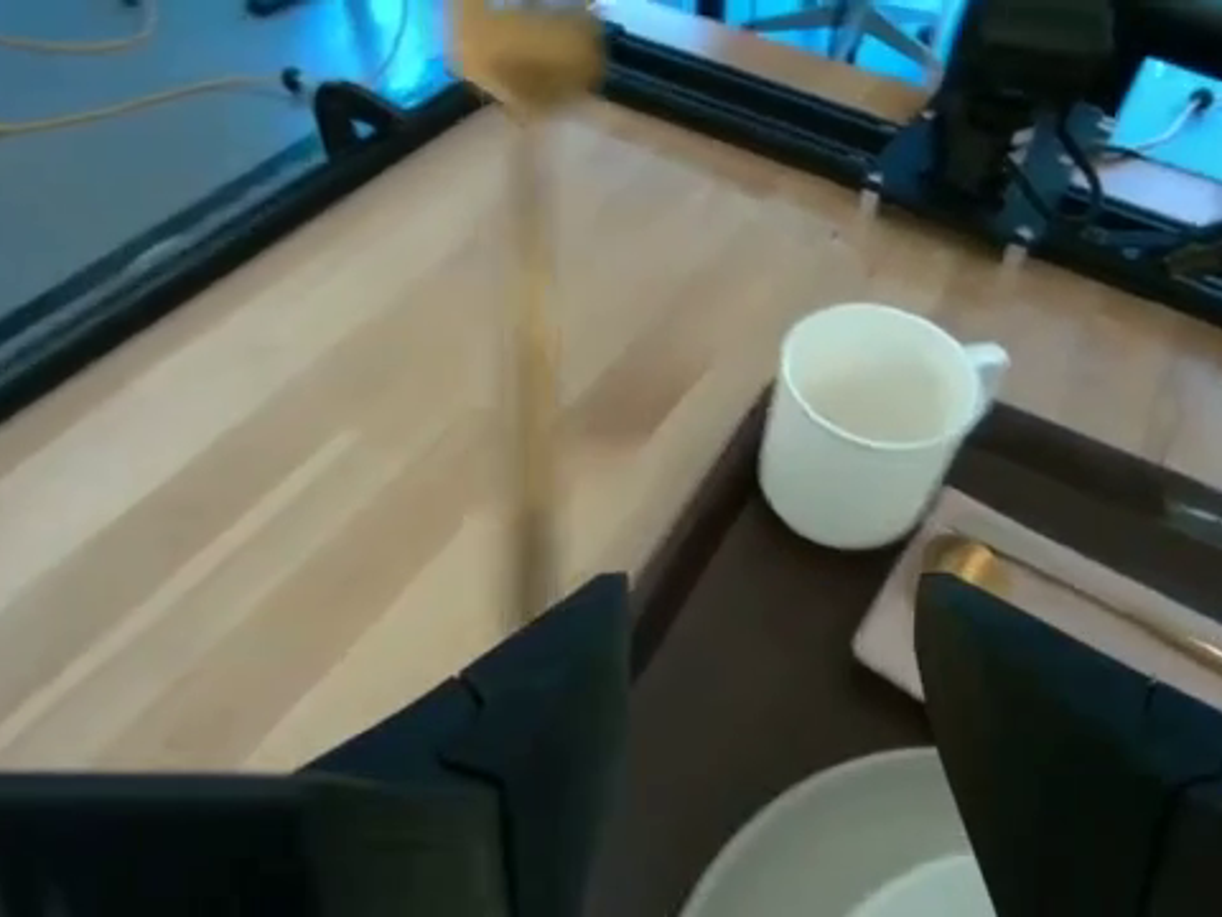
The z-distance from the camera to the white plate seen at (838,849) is 31 centimetres.
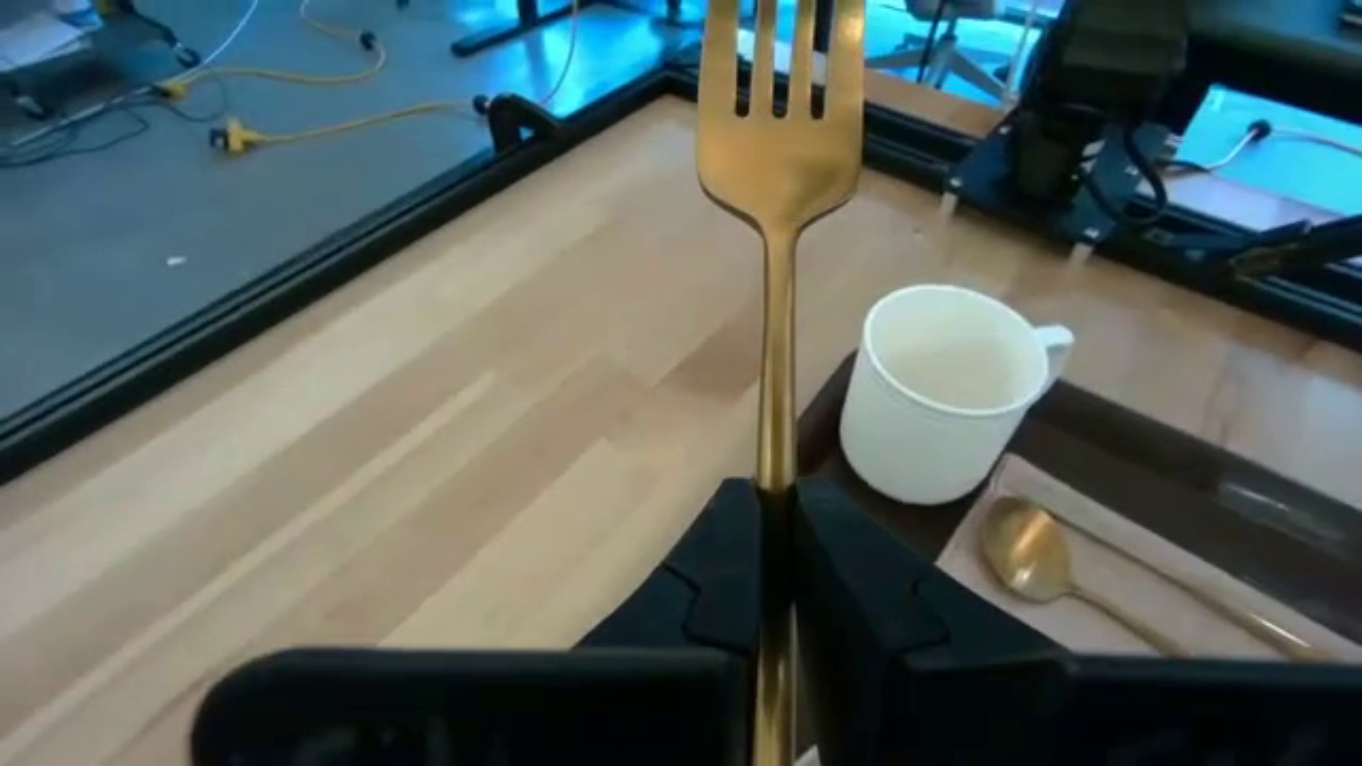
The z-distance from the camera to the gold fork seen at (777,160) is 12 centimetres.
